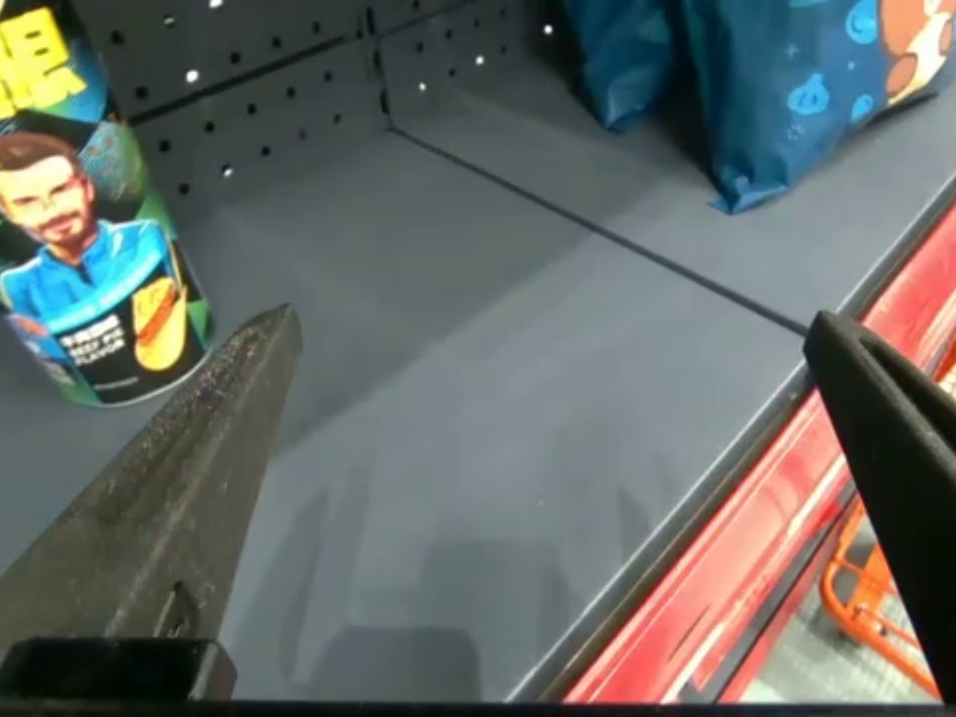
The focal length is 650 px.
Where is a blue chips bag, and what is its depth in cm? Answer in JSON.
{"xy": [632, 48], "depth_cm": 38.2}
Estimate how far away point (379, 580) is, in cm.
20.9
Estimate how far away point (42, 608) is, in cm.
6.7
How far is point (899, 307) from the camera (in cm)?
29.4
